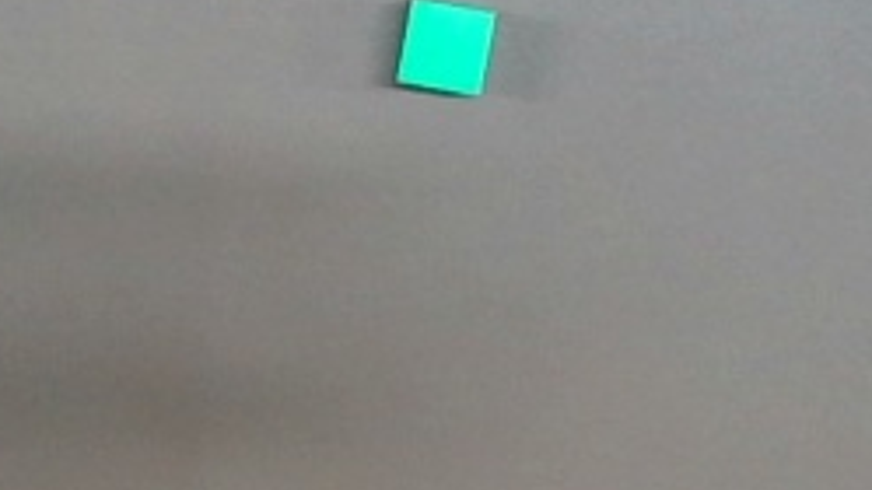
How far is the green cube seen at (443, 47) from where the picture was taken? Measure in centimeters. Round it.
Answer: about 56 centimeters
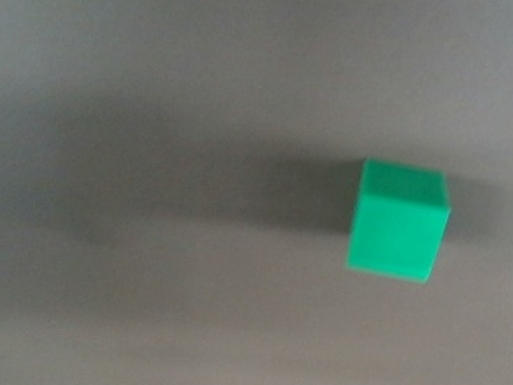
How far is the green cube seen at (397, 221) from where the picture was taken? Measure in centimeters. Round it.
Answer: about 23 centimeters
